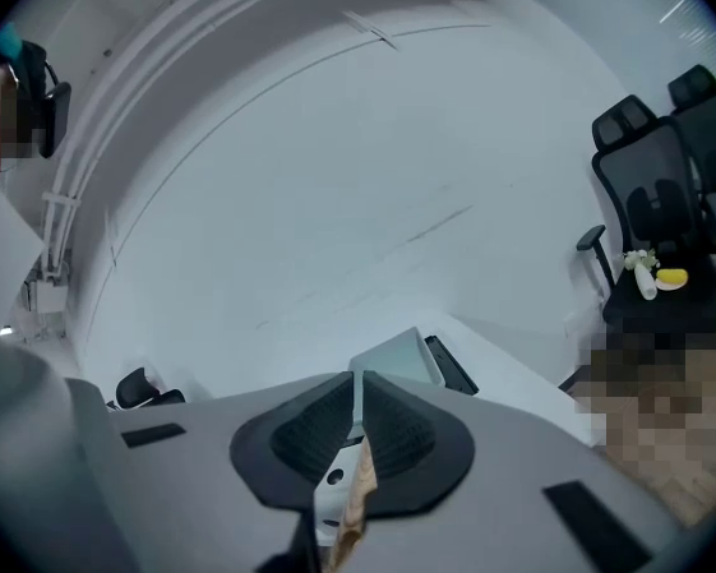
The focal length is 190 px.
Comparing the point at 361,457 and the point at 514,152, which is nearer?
the point at 361,457

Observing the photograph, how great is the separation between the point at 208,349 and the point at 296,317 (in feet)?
1.90

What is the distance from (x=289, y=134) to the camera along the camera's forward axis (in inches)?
27.43

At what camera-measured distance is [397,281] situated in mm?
696

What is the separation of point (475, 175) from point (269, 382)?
1265 millimetres

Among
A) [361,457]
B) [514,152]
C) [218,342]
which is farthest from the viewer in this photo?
[218,342]

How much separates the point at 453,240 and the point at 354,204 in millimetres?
396

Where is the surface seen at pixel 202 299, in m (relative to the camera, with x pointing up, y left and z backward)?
(-0.069, 0.781, -0.812)

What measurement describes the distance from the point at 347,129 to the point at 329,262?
0.57 m

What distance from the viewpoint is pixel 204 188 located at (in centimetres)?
76.1

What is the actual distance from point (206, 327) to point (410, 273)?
3.318 feet

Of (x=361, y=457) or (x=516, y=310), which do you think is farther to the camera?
(x=516, y=310)

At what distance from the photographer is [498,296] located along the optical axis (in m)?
0.65

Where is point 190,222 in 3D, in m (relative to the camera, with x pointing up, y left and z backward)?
(0.327, 0.871, -0.785)

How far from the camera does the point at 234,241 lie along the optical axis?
2.504 ft

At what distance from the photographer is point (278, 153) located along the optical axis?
2.324 ft

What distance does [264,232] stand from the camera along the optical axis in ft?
2.44

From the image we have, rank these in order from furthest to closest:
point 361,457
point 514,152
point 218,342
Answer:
point 218,342
point 514,152
point 361,457

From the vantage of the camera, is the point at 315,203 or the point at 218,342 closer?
the point at 315,203

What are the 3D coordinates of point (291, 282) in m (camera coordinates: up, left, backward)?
(0.015, 0.266, -0.748)

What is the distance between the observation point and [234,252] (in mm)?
767

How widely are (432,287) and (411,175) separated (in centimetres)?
43.5

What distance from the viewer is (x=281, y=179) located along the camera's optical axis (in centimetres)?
71.6
